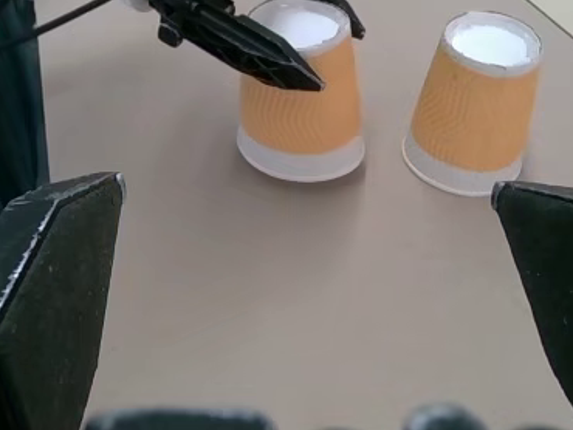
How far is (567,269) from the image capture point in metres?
0.08

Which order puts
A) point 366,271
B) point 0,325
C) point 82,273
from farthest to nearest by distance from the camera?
point 366,271, point 82,273, point 0,325

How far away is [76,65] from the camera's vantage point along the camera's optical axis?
42.1 centimetres

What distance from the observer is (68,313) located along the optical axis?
0.241 ft

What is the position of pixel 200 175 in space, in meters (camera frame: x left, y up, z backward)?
(0.049, 0.023, -0.352)

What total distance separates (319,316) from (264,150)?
0.340 ft

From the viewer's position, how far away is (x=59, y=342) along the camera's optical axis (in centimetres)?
7.1

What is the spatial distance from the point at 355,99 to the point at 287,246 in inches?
3.67

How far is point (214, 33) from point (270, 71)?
0.108 feet

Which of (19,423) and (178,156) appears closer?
(19,423)

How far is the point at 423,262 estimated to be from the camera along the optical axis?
0.32m

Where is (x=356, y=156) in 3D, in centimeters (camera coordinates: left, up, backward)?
(-4.2, 3.5, -36.1)

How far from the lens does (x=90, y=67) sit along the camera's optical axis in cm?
42.2

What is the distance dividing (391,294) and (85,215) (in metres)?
0.24

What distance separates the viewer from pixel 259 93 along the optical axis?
0.32 metres

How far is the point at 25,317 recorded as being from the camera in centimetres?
6.2

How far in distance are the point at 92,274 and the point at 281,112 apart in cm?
25.2

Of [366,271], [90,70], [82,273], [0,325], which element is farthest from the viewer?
[90,70]

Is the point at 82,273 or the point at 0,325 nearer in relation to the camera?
the point at 0,325

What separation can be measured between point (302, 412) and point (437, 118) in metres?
0.17

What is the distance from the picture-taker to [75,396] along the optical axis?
76 mm

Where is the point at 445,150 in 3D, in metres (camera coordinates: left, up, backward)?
(-0.089, 0.037, -0.347)

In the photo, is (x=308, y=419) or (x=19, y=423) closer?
(x=19, y=423)
